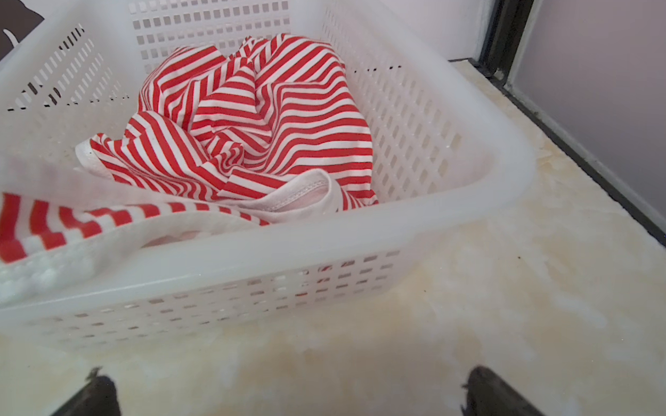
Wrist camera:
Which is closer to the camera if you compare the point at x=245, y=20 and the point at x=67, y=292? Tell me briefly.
Should be the point at x=67, y=292.
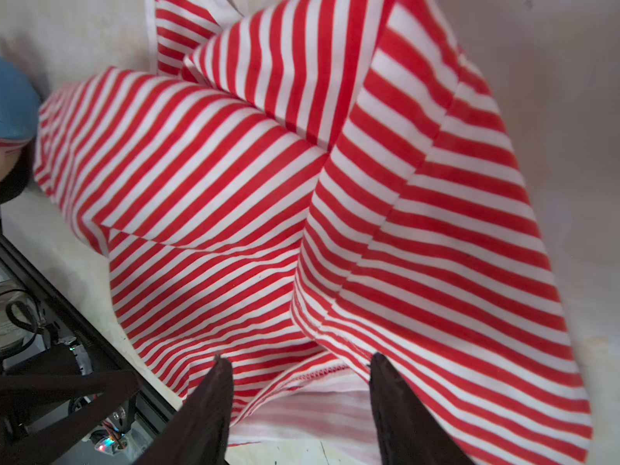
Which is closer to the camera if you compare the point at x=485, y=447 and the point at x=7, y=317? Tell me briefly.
Should be the point at x=485, y=447.
